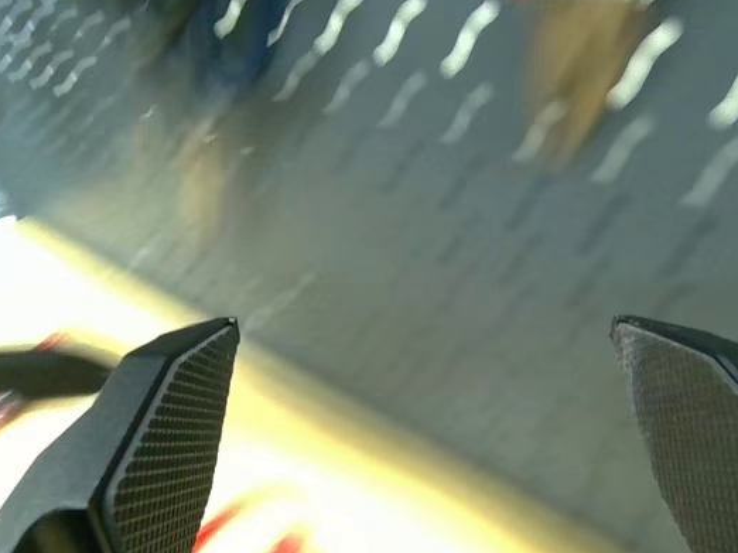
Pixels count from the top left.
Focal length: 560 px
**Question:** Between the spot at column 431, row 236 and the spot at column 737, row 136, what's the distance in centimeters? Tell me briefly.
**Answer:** Roughly 9.9 centimetres in a straight line.

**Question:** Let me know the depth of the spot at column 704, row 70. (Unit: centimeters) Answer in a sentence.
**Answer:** The depth is 12.9 centimetres.

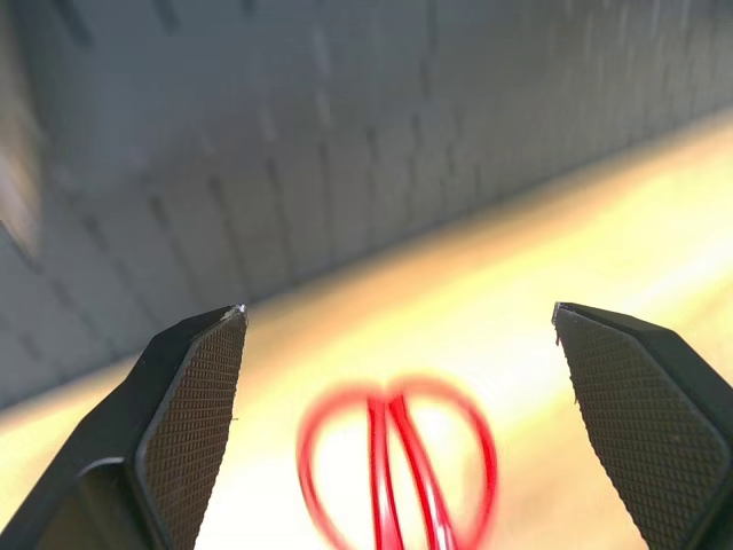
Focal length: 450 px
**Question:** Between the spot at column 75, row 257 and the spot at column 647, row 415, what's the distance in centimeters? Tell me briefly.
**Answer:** Roughly 19.5 centimetres in a straight line.

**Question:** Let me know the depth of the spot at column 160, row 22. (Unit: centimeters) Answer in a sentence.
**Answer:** The depth is 13.2 centimetres.

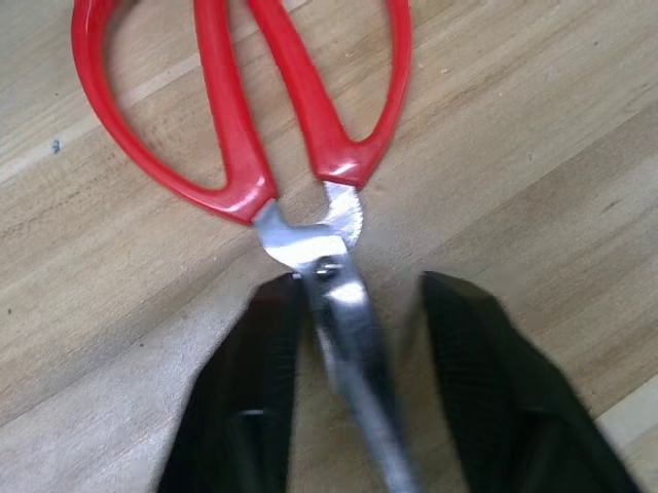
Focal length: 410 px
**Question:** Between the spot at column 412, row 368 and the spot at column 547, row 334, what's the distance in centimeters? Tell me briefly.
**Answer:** Roughly 3.7 centimetres in a straight line.

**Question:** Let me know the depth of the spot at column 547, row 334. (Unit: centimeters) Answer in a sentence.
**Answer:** The depth is 10.4 centimetres.

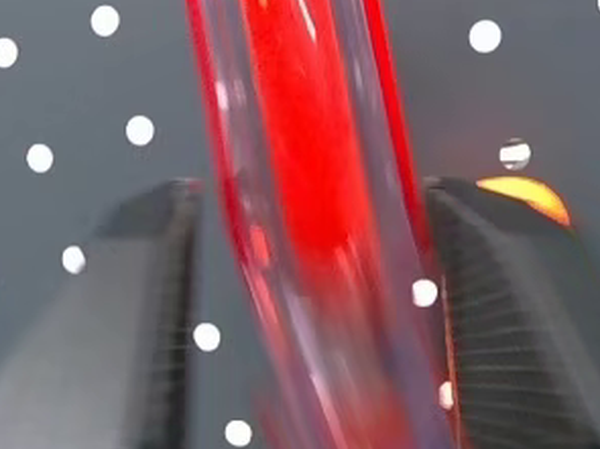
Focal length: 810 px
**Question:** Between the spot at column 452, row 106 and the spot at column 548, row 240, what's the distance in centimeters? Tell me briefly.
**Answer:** Roughly 8.5 centimetres in a straight line.

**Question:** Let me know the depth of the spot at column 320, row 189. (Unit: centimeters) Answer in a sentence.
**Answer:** The depth is 8.8 centimetres.

